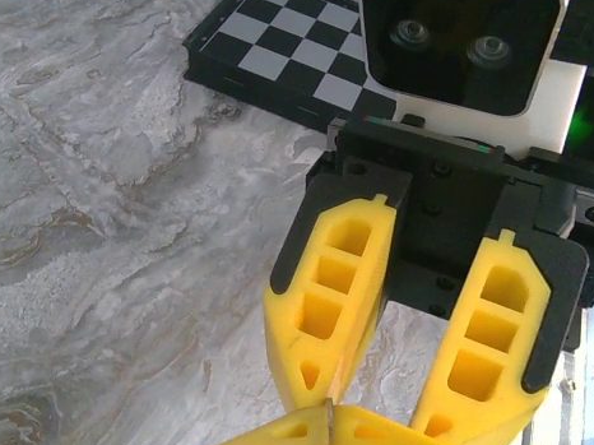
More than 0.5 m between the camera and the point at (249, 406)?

No.

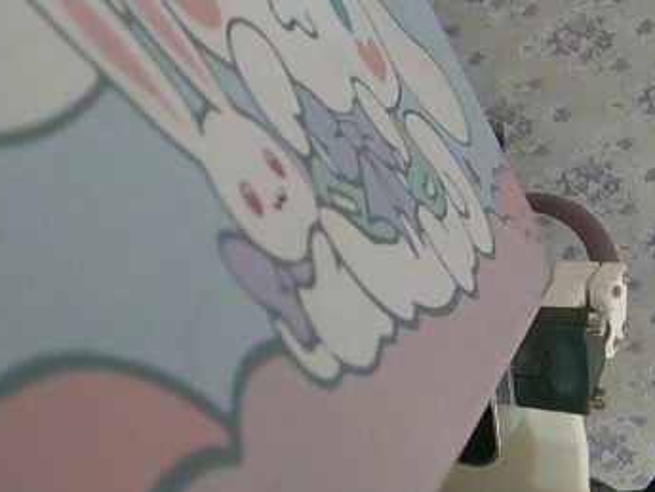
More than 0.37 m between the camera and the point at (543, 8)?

Yes.

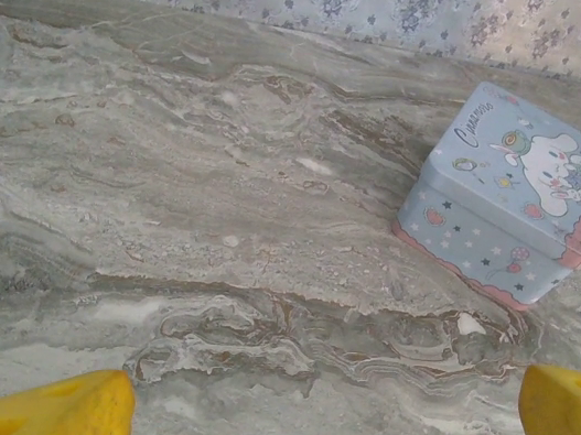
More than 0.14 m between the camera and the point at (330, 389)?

Yes.

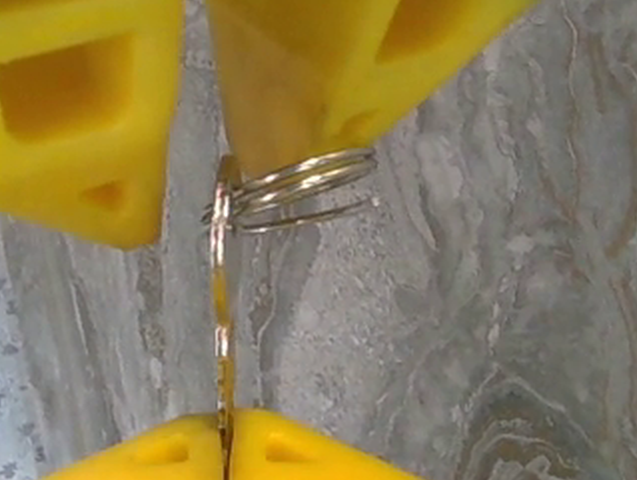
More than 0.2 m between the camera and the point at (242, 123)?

No.

